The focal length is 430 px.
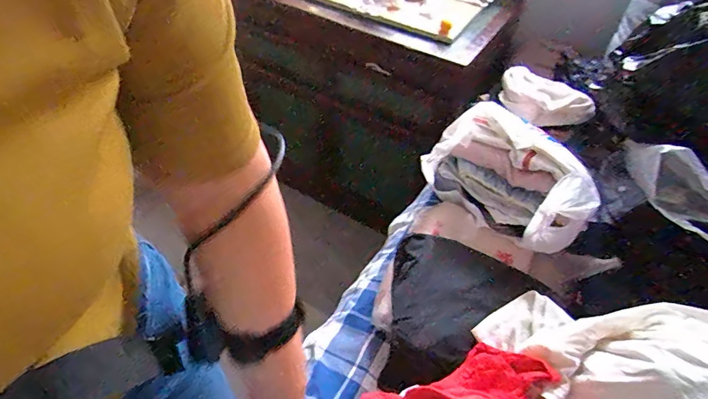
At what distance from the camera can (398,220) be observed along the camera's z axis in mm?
877

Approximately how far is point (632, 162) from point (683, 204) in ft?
0.325

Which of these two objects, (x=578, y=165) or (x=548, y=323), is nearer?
(x=548, y=323)

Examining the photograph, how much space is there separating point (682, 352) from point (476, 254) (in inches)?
11.81

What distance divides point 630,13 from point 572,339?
762 millimetres

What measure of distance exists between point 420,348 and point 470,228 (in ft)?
0.749

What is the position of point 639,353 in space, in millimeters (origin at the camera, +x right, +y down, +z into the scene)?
(306, 165, 464)

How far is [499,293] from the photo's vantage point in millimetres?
635

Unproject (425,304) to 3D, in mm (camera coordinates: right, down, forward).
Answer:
(101, 149, 613)

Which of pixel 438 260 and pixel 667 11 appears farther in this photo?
pixel 667 11

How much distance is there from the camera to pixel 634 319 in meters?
0.512

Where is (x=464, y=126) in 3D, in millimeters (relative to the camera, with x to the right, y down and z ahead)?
(199, -131, 780)

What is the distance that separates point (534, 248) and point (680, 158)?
0.781ft

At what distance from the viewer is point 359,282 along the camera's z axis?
2.455 ft

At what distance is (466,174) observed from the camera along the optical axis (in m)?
0.756

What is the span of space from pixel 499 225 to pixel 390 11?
2.074 ft

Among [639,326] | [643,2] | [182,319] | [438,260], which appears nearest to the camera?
[182,319]

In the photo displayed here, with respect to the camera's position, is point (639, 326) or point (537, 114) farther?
point (537, 114)

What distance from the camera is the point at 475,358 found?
1.807 ft

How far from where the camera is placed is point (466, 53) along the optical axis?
109.0 cm

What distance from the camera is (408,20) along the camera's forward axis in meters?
1.092

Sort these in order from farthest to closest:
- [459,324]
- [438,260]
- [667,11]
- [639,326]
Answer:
1. [667,11]
2. [438,260]
3. [459,324]
4. [639,326]

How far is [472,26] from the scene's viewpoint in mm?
1133
